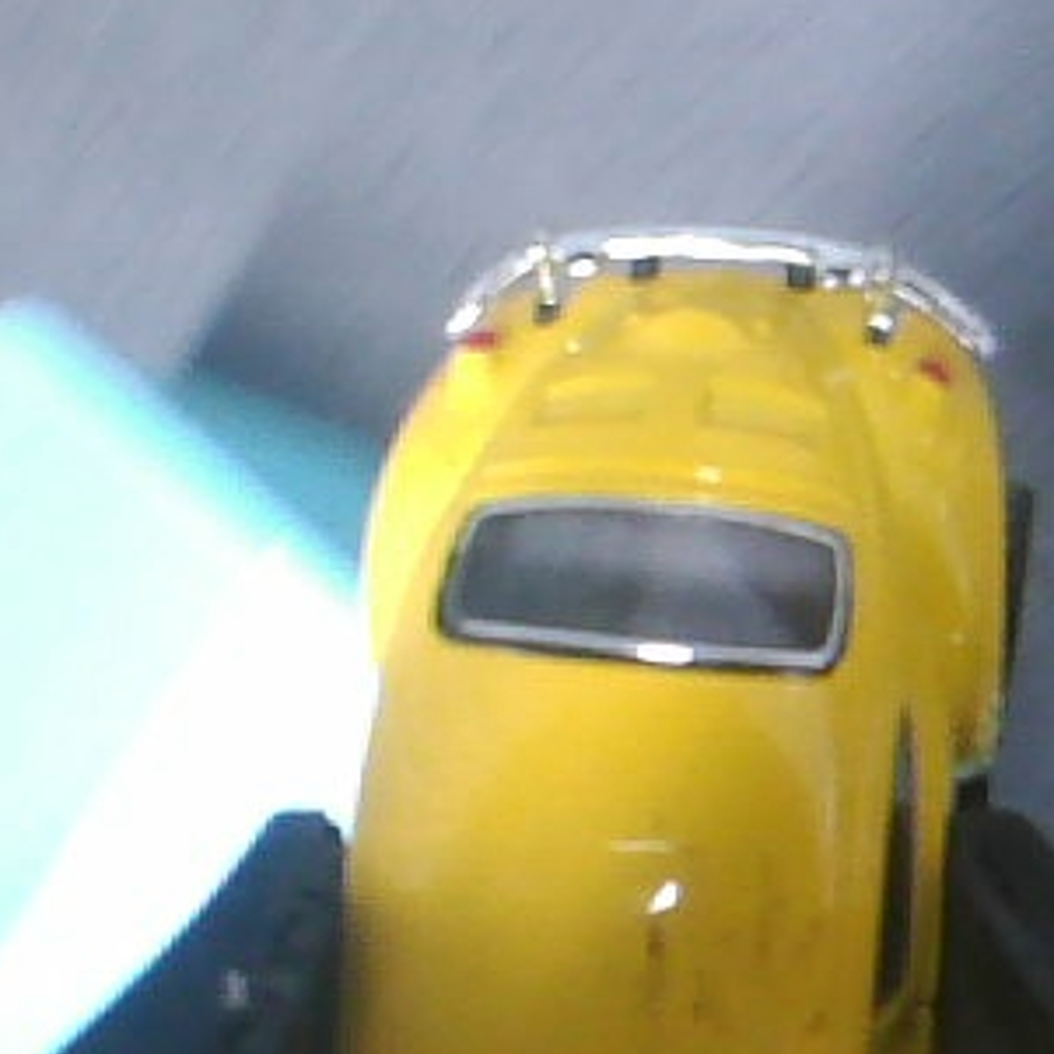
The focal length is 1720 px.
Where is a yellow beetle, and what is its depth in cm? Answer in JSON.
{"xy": [688, 551], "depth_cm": 10.5}
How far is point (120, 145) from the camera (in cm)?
42.0
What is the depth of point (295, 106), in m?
0.398
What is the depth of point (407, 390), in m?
0.378
